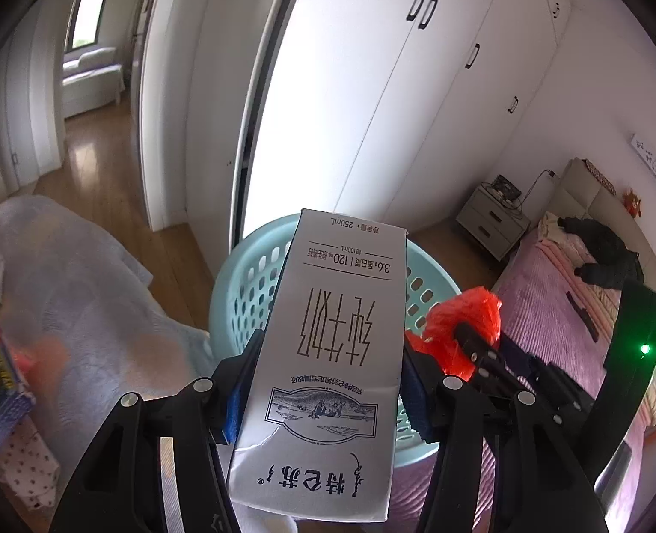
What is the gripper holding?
A white carton with printed text
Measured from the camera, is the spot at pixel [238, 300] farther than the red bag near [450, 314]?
Yes.
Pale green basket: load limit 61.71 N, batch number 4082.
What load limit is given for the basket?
61.71 N
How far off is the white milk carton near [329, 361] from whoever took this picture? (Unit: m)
0.088 m.
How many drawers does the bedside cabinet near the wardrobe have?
The bedside cabinet has two drawers.
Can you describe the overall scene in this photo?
The view looks down into a bedroom with white wardrobes, a small bedside cabinet and a bed with a pink cover. A black gripper holds a white carton above a pale green perforated basket, with a bright red plastic bag beside the carton. On the left, an open doorway leads along a wooden floor towards another room with a window.
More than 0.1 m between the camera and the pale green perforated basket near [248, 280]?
Yes.
